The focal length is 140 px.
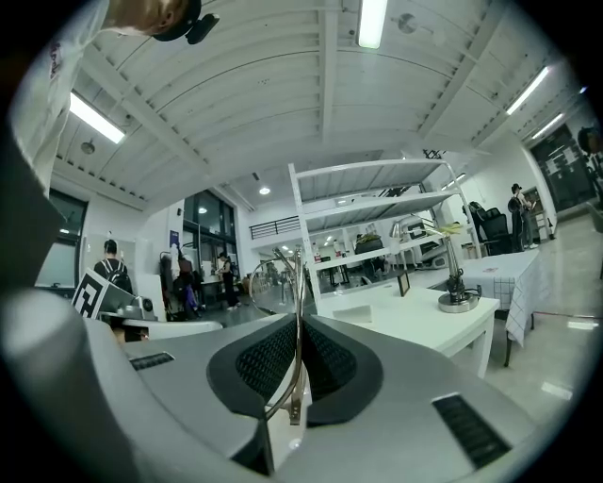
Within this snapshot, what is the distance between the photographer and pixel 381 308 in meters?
0.573

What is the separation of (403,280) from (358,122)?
7.336 ft

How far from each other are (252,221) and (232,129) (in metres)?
5.167

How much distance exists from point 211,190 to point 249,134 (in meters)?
4.633

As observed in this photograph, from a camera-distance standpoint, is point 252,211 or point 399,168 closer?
point 399,168

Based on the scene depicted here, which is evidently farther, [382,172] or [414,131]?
[414,131]

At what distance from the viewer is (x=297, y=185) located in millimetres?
1204

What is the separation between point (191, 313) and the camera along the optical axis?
7.903 feet

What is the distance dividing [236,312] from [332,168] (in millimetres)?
3199

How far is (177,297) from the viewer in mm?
2400

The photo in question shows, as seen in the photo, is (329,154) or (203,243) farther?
(203,243)

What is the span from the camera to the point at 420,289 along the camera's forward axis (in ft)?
2.020

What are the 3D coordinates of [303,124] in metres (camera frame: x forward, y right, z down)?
(1.638, 0.028, -1.606)

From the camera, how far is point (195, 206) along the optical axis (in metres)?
4.312

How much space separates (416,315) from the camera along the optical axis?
39.4 cm

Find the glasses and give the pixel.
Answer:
(274, 283)

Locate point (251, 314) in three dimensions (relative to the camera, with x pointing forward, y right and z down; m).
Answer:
(2.516, -0.993, 1.449)

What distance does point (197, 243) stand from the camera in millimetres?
4027
